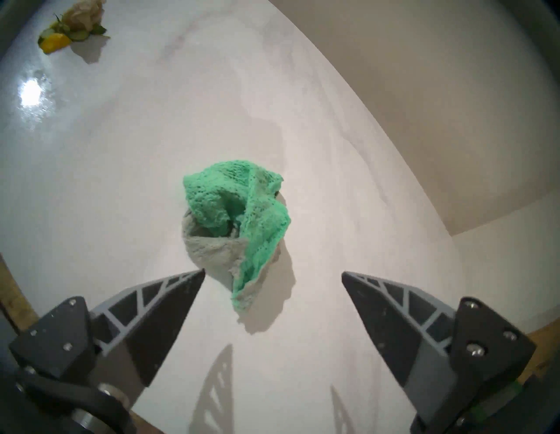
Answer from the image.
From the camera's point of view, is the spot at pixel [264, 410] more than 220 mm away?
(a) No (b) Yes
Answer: a
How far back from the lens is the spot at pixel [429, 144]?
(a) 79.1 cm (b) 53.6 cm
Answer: a
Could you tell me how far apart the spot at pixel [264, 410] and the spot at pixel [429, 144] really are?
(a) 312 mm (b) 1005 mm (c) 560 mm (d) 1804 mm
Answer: b
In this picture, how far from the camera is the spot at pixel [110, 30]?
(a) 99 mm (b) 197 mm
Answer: b
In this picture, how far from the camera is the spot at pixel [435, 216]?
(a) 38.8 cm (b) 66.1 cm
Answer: b
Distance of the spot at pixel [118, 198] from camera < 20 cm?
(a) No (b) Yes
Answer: b
